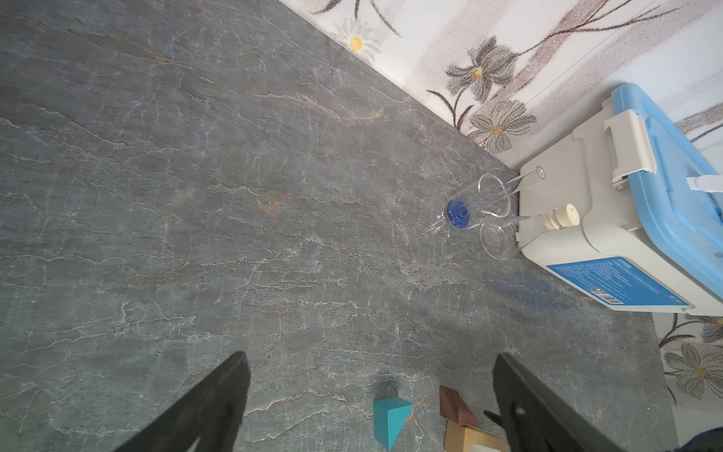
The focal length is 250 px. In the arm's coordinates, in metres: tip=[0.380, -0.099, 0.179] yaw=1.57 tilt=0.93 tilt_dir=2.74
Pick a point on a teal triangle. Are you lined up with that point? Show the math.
Teal triangle: pixel (392, 410)
Spot straight below the gripper: (285, 343)
Gap right in the image ≈ 0.099 m
Gap up in the image ≈ -0.055 m
Image right, in the arm's axes = (cos(yaw), sin(yaw)) = (cos(1.57), sin(1.57)) = (0.001, 1.000)
Image up, in the arm's axes = (-sin(yaw), cos(yaw)) = (-1.000, 0.001)
Move = gap right × image right + gap up × image up = 0.099 × (0.001, 1.000) + (-0.055) × (-1.000, 0.001) = (0.055, 0.099) m
Goal = tip + move = (0.380, -0.099) + (0.055, 0.099) = (0.435, 0.000) m
Distance to move = √(0.055² + 0.099²) = 0.113 m
Lined up (within 0.02 m)? 0.113 ≥ 0.02, so no
